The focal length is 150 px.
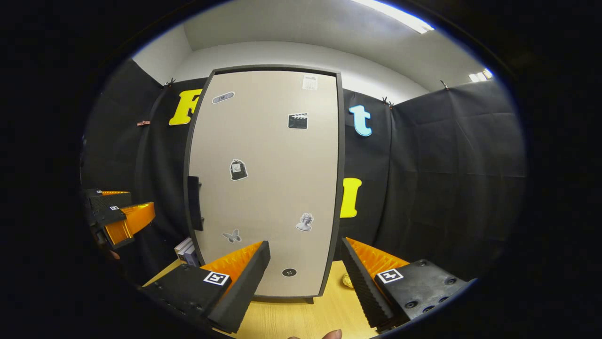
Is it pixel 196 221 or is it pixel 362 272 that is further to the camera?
pixel 196 221

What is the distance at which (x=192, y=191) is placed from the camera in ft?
0.871

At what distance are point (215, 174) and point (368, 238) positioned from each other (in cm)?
118.7

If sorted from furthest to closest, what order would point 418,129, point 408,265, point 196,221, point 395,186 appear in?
point 395,186 → point 418,129 → point 196,221 → point 408,265

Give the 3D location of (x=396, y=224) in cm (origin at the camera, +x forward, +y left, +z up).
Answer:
(83.9, -64.9, -40.4)

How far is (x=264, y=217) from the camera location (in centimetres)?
30.1

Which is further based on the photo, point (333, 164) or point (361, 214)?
point (361, 214)

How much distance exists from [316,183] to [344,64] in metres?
1.450

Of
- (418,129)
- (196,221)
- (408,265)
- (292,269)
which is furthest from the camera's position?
(418,129)

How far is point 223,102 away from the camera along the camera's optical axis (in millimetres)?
286

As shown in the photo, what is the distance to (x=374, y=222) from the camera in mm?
1022

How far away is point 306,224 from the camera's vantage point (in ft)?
1.020

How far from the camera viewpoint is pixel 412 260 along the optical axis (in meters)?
0.581

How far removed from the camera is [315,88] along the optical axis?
30.8cm

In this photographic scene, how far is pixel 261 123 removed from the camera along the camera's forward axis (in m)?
0.298

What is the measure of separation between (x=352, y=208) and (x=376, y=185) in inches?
10.44

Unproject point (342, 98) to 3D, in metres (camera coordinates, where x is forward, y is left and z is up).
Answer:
(0.309, -0.096, 0.201)

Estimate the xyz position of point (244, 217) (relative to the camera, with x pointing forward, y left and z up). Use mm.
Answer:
(296, 124, -108)

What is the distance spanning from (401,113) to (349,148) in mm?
577

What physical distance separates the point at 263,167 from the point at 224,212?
0.144 m

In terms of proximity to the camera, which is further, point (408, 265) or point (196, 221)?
point (196, 221)

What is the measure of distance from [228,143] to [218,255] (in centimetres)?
31.5

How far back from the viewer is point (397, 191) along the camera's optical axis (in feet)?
2.954
